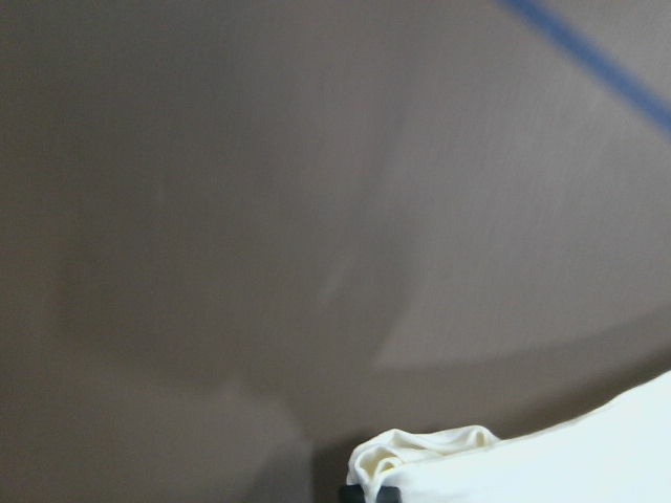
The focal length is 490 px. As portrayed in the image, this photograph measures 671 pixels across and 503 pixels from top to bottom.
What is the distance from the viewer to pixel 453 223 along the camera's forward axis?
0.193 metres

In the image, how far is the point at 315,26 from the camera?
0.186 m

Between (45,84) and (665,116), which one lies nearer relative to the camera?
(45,84)

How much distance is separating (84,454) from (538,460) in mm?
165

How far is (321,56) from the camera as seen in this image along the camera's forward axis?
18.6 centimetres

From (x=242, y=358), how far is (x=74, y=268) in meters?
0.068

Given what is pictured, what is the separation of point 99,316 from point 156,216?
41 millimetres

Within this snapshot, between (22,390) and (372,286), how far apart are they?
0.426ft

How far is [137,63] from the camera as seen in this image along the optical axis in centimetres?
17.7

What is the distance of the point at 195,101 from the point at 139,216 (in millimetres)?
47

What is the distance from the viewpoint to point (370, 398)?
18.8 centimetres

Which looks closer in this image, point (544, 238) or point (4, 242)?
point (4, 242)

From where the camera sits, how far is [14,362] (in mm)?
169

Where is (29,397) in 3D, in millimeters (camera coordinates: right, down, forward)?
(-107, 50, 170)

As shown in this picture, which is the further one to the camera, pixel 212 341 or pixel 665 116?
pixel 665 116

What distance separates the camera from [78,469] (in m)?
0.172

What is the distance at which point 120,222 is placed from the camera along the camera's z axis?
0.575 feet

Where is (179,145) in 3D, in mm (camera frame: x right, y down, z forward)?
(-57, -40, 179)

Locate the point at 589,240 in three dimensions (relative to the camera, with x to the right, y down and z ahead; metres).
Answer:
(0.105, -0.006, 0.201)

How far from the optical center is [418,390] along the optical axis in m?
0.190

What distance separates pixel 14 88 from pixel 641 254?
9.88 inches
